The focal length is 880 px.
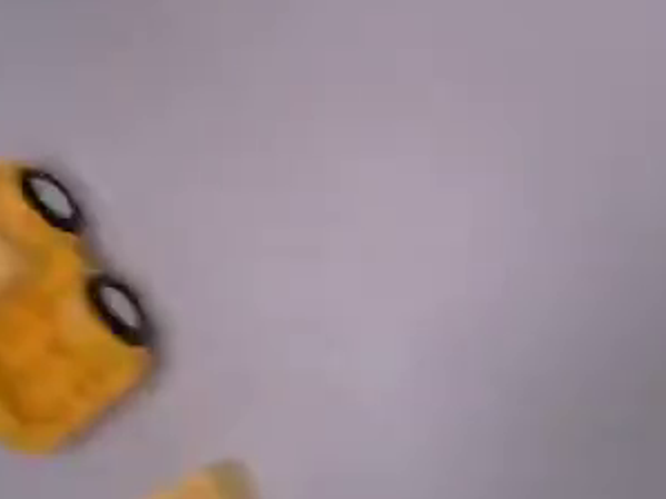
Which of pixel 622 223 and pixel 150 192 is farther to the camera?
pixel 150 192

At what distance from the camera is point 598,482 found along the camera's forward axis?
0.883 feet

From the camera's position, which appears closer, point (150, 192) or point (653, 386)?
point (653, 386)

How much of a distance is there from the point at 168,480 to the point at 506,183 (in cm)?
15.3

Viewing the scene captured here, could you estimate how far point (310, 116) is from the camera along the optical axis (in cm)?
30.3

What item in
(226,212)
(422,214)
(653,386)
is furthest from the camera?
(226,212)

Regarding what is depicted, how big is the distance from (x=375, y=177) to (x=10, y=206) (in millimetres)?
123

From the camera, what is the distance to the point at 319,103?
0.992ft

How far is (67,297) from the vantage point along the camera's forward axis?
0.970 ft

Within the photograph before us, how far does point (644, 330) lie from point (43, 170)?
0.722ft

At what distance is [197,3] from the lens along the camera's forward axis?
0.318 metres

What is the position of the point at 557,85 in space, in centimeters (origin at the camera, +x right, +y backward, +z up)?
(7.3, -27.9, 5.3)

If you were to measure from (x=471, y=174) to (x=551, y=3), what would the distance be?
6.3cm

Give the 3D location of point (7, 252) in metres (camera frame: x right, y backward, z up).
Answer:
(-0.106, -0.291, -0.001)

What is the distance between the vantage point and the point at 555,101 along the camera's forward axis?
279 mm

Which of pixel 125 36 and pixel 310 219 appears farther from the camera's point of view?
pixel 125 36

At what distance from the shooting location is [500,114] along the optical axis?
0.284 metres

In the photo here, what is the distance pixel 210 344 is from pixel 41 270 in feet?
0.205

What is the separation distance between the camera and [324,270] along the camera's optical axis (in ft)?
0.978

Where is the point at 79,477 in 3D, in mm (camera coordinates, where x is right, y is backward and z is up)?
(-89, -319, -80)

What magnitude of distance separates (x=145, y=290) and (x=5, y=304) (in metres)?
0.047

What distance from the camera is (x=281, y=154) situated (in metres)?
0.305

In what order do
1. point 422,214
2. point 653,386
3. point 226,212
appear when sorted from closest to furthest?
point 653,386 → point 422,214 → point 226,212
